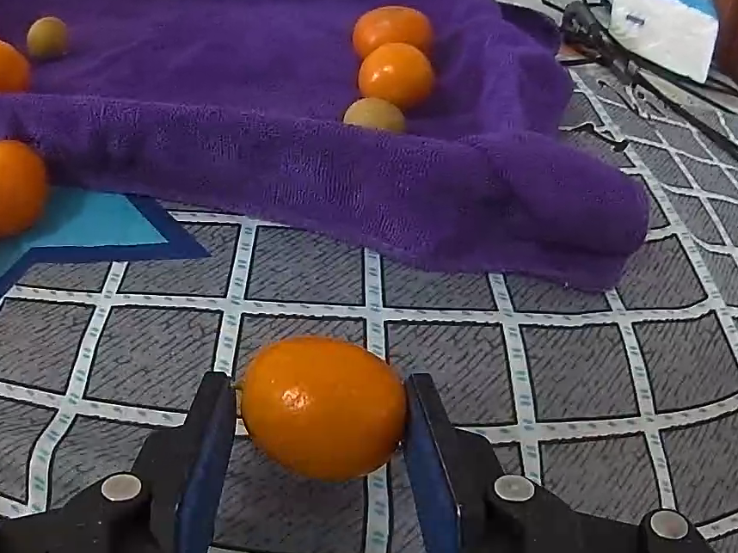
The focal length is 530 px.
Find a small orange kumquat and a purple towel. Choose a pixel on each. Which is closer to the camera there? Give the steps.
Small orange kumquat: pixel (321, 406), depth ≈ 9.7 cm
Purple towel: pixel (220, 115), depth ≈ 17.0 cm
Comparison: 9.7 < 17.0
Answer: small orange kumquat
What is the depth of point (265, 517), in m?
0.116
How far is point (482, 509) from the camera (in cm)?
6.9
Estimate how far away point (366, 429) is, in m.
0.096
